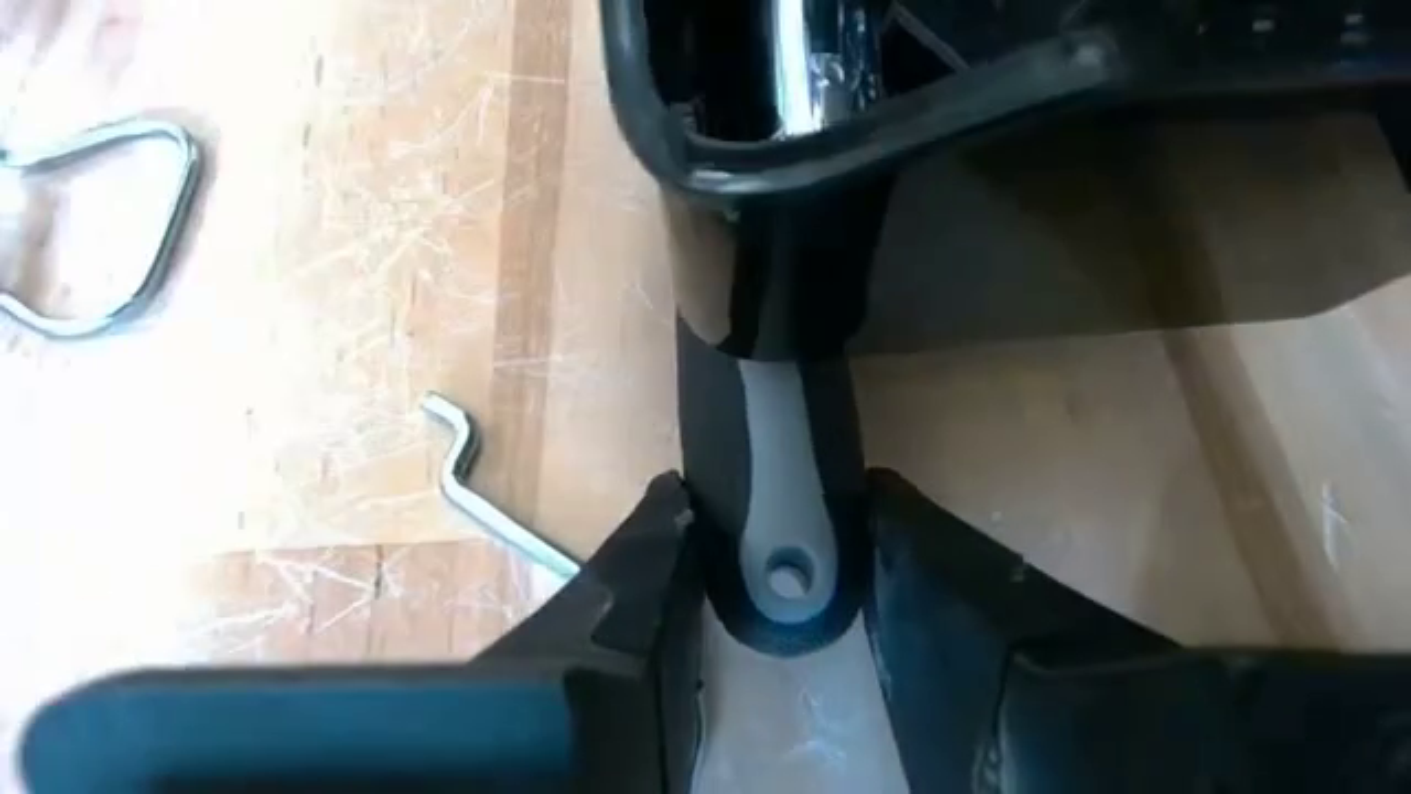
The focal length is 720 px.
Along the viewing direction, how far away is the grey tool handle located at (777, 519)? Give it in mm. 89
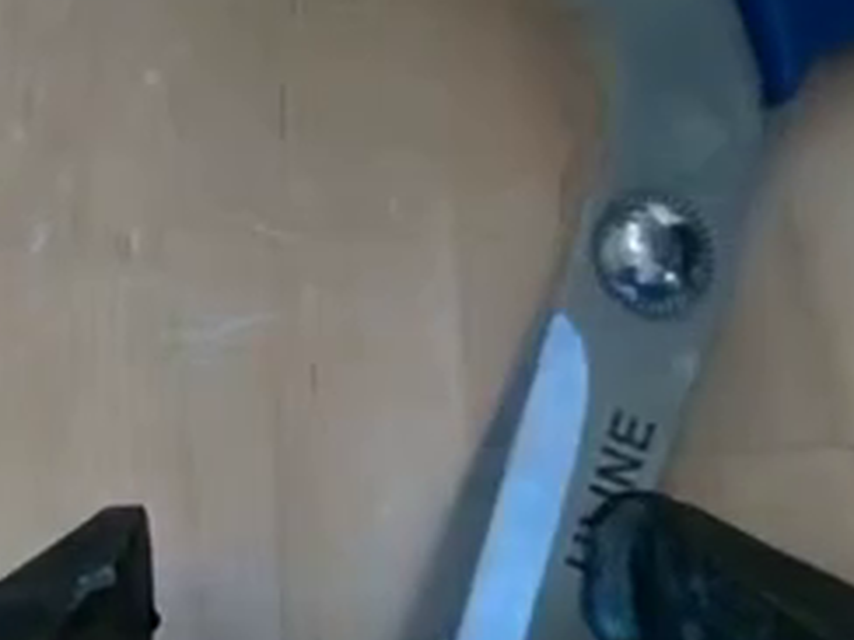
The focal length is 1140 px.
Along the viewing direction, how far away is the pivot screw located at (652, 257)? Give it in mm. 101
